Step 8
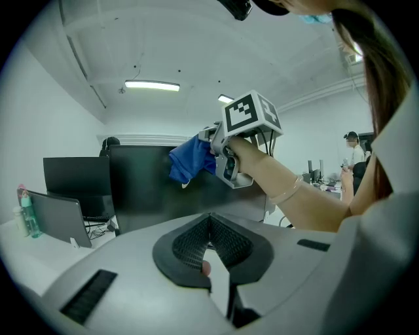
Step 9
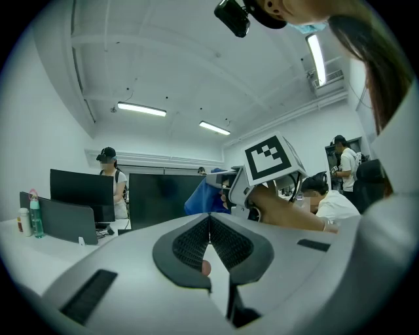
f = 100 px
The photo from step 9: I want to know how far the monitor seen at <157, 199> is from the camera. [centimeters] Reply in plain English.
I'd say 47.7 cm.

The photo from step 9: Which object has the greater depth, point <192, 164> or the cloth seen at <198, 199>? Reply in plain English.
Point <192, 164> is more distant.

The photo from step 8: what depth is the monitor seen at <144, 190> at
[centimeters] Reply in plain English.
Its depth is about 24.2 cm.

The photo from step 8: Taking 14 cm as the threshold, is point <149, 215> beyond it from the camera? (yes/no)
yes

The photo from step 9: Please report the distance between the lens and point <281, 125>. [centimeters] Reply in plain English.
255.9 cm or so.

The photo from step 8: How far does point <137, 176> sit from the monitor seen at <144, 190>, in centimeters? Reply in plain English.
It comes to 4.4 cm.

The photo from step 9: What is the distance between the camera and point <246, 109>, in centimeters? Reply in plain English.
Maybe 280.6 cm.

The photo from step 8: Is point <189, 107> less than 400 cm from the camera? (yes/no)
yes

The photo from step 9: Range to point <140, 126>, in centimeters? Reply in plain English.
It's roughly 292.0 cm from the lens.

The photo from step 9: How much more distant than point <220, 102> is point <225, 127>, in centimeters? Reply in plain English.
Estimated 115.1 cm.

